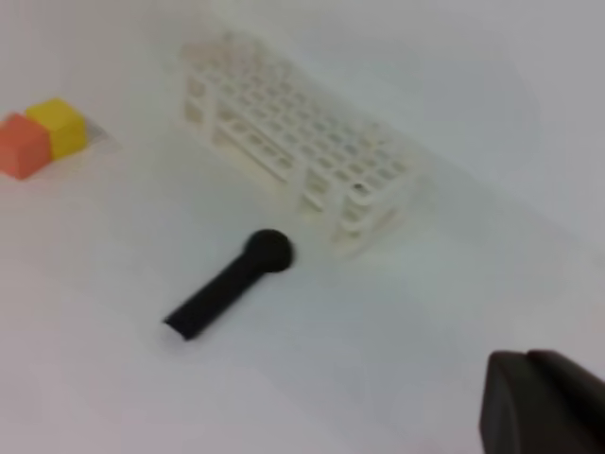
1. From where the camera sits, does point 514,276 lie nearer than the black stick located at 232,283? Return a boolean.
False
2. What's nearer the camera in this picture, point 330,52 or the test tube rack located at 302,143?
The test tube rack located at 302,143.
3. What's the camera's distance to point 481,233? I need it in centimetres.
Roughly 57.9cm.
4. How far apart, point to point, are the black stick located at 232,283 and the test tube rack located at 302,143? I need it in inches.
Roughly 5.6in.
